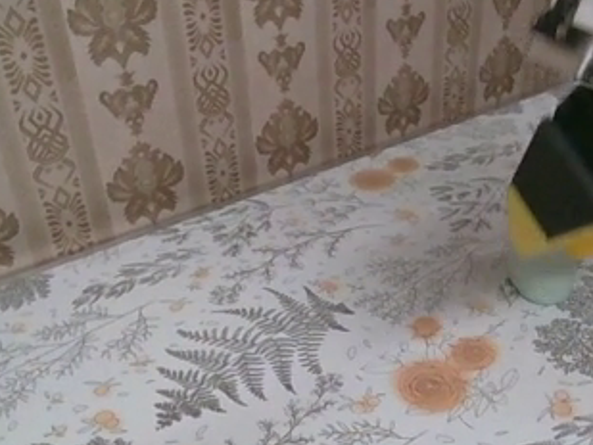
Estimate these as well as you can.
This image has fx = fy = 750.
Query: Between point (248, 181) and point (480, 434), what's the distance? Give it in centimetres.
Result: About 36.5 centimetres, straight-line.
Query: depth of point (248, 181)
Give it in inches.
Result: It's 27.7 inches away.
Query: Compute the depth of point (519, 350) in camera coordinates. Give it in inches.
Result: Estimated at 18.4 inches.
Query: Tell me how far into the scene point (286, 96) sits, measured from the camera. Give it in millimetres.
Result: 691 millimetres.
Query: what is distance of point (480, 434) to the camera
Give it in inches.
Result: 16.1 inches, roughly.
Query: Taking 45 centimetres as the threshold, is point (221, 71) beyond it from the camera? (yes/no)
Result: yes
